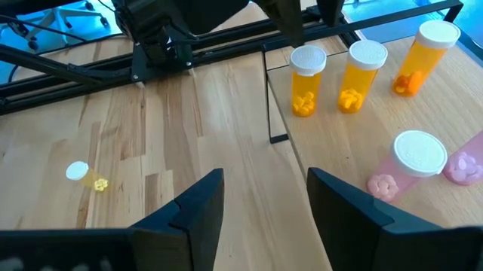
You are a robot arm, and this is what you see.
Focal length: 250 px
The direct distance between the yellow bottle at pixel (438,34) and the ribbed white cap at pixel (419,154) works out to 11 cm.
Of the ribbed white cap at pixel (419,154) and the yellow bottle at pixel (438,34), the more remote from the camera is the yellow bottle.
